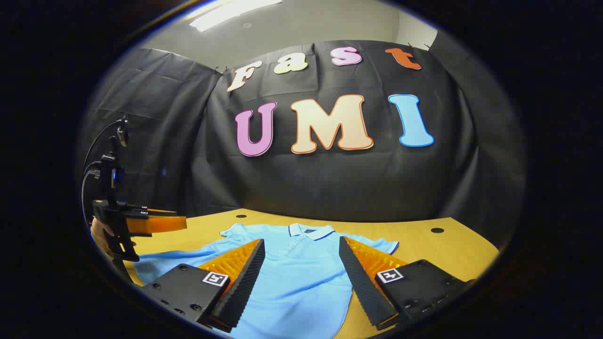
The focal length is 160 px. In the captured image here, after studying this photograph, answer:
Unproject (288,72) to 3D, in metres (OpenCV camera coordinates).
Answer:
(-0.082, -0.714, 0.735)

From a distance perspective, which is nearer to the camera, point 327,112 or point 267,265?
point 267,265

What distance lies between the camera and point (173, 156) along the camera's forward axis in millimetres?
724

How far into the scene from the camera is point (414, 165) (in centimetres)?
49.5

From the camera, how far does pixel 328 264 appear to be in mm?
286

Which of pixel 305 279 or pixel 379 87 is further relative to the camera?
pixel 379 87

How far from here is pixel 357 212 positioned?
0.60 m

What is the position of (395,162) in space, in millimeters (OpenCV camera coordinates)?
(384, -51, 529)

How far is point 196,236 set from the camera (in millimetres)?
374

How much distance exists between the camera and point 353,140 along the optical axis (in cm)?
59.7

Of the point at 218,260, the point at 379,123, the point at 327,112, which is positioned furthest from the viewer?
the point at 327,112

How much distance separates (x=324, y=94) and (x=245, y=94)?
520 millimetres

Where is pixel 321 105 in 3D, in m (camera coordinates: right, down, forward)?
(0.093, -0.369, 0.653)

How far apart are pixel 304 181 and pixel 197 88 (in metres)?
1.14

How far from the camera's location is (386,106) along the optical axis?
551 millimetres

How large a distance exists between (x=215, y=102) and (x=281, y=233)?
108.6 centimetres

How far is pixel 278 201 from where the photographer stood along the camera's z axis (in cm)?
73.8

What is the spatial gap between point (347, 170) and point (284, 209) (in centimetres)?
37.5

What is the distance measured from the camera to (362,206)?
0.59 m

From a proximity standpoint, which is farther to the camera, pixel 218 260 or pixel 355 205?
pixel 355 205

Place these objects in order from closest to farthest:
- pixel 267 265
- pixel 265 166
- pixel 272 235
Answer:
pixel 267 265 < pixel 272 235 < pixel 265 166

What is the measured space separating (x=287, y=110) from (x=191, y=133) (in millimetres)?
743

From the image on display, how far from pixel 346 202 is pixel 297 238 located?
28.6cm
